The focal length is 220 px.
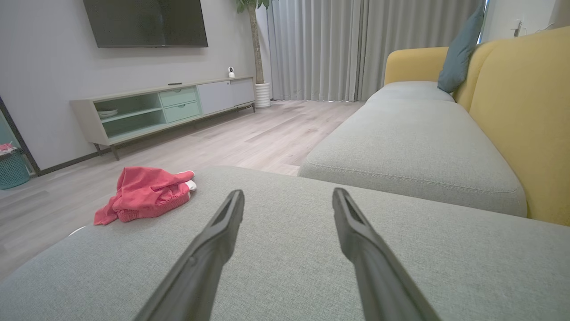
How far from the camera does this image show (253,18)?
10.277ft

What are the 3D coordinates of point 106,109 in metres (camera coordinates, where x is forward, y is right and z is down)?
(1.816, -1.519, -0.594)

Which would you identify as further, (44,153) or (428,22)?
(428,22)

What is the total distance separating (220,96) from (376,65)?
2338 mm

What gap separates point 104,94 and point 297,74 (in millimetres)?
2888

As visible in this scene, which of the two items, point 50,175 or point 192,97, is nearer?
point 50,175

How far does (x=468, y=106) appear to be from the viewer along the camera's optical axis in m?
1.25

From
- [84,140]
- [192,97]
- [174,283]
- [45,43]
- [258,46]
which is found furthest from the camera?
[258,46]

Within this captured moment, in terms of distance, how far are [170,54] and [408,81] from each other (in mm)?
2553

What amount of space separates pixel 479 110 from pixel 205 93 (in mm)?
2410

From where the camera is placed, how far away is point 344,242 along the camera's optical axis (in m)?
0.09

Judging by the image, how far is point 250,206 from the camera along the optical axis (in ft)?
1.29

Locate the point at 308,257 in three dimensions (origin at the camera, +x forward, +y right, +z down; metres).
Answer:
(0.275, 0.029, 0.099)

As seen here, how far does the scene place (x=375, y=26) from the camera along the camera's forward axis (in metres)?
3.04

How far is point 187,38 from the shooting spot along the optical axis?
7.949ft

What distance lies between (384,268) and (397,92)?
1.92m

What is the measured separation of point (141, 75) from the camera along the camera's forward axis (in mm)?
2156

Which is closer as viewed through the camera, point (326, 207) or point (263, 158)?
point (326, 207)

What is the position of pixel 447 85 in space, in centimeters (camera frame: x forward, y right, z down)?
(150.3, 114.0, -65.7)

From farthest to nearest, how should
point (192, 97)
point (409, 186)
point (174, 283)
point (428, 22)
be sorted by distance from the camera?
point (428, 22) > point (192, 97) > point (409, 186) > point (174, 283)

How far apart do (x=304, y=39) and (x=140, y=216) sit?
156.72 inches

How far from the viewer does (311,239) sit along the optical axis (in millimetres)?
304

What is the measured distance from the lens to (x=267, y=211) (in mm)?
372
